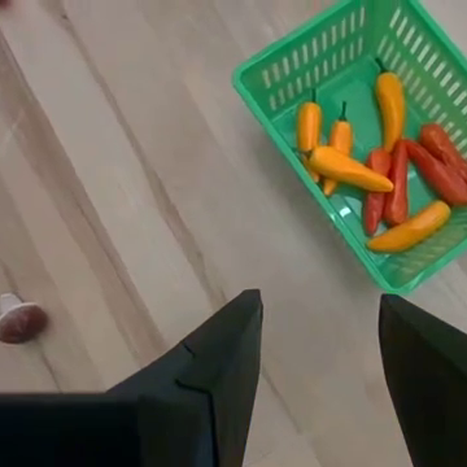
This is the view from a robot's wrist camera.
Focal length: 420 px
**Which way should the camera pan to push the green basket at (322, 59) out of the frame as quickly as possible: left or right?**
Left

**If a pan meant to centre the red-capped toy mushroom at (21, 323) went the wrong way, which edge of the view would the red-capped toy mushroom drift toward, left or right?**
Left

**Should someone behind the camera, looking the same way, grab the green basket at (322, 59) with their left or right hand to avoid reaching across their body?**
Right

